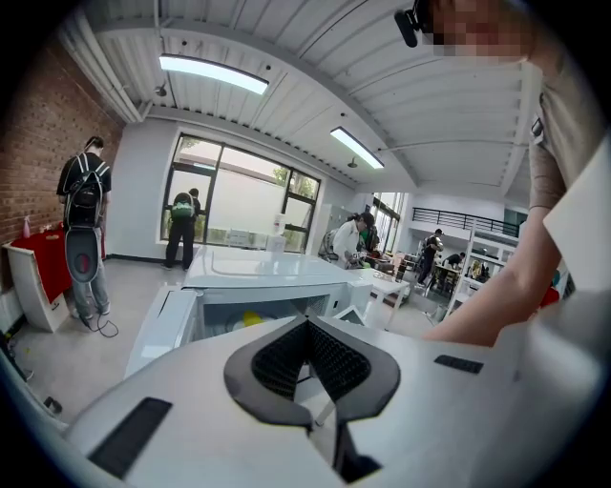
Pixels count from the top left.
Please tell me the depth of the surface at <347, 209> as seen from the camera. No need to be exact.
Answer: ~4.46 m
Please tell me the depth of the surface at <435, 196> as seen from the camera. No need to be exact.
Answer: ~4.77 m
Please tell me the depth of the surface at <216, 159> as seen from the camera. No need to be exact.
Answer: ~2.53 m
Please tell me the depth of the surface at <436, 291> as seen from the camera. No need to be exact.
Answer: ~3.35 m
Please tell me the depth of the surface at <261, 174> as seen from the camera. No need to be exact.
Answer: ~3.19 m
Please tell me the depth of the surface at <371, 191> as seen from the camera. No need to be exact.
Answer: ~3.90 m
